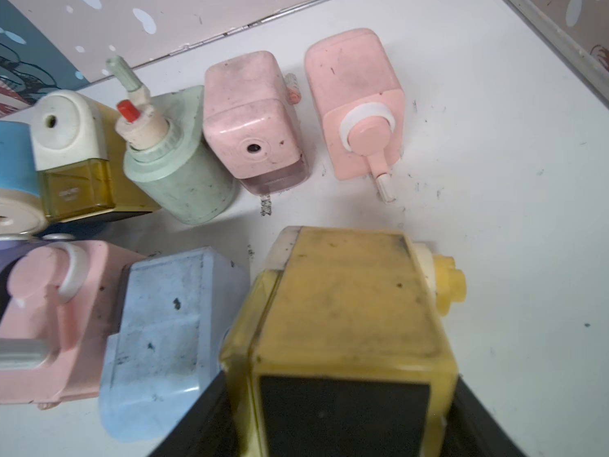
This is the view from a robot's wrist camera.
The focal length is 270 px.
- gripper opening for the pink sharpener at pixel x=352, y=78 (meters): 0.05
